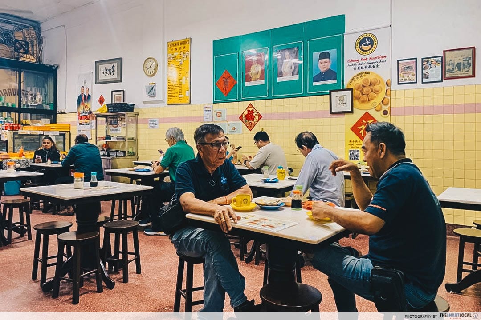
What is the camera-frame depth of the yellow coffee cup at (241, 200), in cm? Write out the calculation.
Opposite edges: (231, 200), (251, 200)
Physical size across the line of sight ≈ 13.4 cm
Apparent size = 251 − 231 = 20 px
Focal length ≈ 350 px
Depth = focal length × physical size / apparent size = 350 × 13.4 / 20 = 234.5 cm
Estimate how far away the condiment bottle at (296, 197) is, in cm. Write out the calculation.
Opposite edges: (297, 185), (296, 209)
Physical size across the line of sight ≈ 17.3 cm
Apparent size = √((297 − 296)² + (209 − 185)²) = 24 px
Depth = focal length × physical size / apparent size = 350 × 17.3 / 24 = 252.3 cm
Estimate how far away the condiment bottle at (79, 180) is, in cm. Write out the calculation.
Opposite edges: (78, 172), (78, 188)
Physical size across the line of sight ≈ 17.1 cm
Apparent size = 188 − 172 = 16 px
Depth = focal length × physical size / apparent size = 350 × 17.1 / 16 = 374.1 cm
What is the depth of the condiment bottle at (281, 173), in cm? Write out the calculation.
Opposite edges: (281, 165), (280, 180)
Physical size across the line of sight ≈ 19.7 cm
Apparent size = √((281 − 280)² + (180 − 165)²) = 15 px
Depth = focal length × physical size / apparent size = 350 × 19.7 / 15 = 459.7 cm
